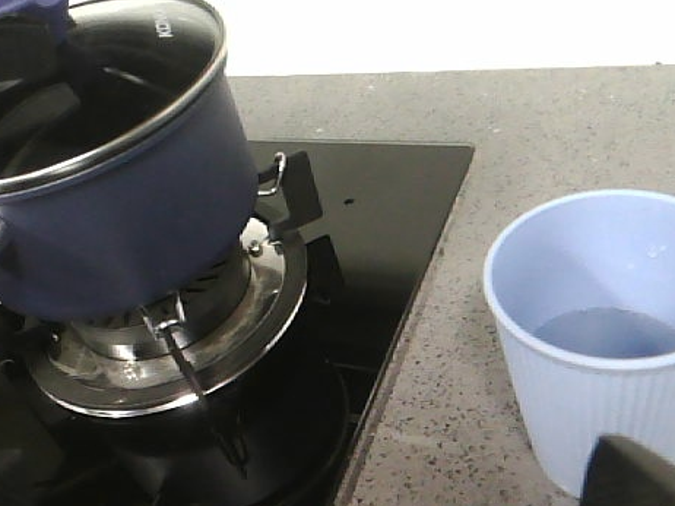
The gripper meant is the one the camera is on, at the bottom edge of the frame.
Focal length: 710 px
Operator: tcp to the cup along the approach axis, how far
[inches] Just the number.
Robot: 6.5
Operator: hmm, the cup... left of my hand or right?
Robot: right
